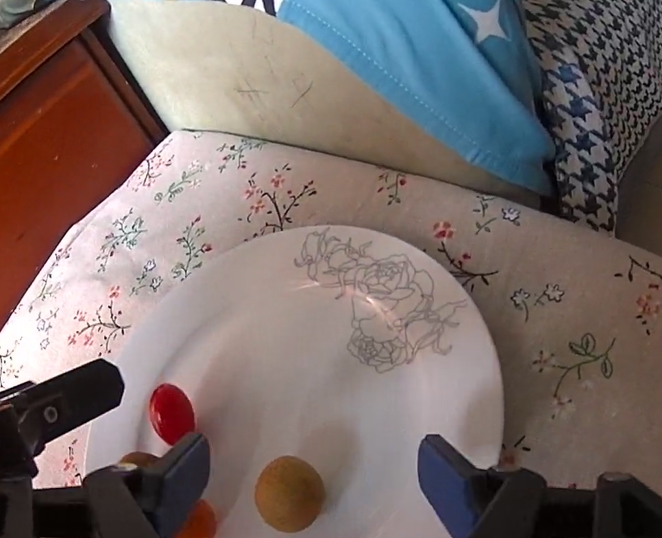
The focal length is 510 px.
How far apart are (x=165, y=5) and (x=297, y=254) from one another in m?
0.19

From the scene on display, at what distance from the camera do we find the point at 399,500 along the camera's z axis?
0.17m

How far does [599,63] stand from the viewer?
32.5 cm

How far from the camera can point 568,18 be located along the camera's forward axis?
0.30 meters

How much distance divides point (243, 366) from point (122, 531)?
0.18 metres

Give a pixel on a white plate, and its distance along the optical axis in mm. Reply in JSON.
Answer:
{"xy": [290, 302], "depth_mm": 254}

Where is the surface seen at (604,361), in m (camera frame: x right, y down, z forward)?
(0.111, 0.034, 0.182)

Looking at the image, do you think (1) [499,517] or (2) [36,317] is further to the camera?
(2) [36,317]

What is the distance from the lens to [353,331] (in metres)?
0.23

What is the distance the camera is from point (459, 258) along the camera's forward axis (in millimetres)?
236

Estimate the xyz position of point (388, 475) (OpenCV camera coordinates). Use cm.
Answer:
(2.3, 7.9, 18.4)

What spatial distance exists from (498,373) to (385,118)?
0.14 metres

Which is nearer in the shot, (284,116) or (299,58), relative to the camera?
(299,58)

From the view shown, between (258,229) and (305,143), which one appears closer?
(258,229)

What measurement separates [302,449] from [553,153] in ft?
0.67

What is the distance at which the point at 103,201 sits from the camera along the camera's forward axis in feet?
1.36

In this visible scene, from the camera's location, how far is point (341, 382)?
0.22 metres

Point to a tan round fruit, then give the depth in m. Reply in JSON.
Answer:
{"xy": [288, 492], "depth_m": 0.176}

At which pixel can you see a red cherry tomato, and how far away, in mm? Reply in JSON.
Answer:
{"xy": [172, 412], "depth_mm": 218}

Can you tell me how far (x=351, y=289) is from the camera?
241 mm

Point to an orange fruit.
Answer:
(196, 530)
